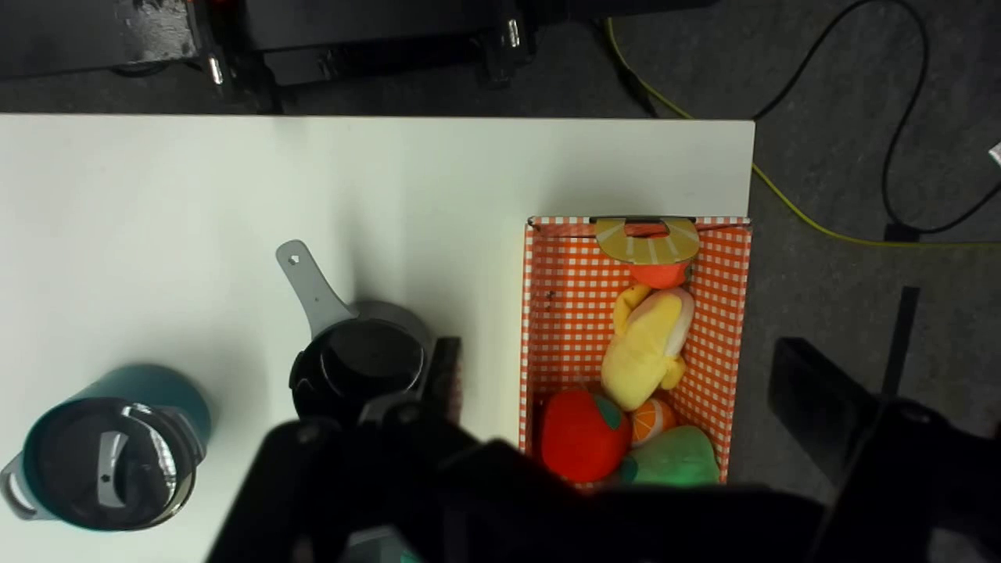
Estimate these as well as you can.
Does nudging the lid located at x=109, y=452 toward the right edge of the picture mean closing in on the long grey handle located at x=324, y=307 sideways?
=> Yes.
Suppose you trimmed away the right half of the picture. Would most of the long grey handle remain?
=> Yes.
With a dark bar growing down from the image's top, would the long grey handle stay uncovered longer than the lid?
=> No.
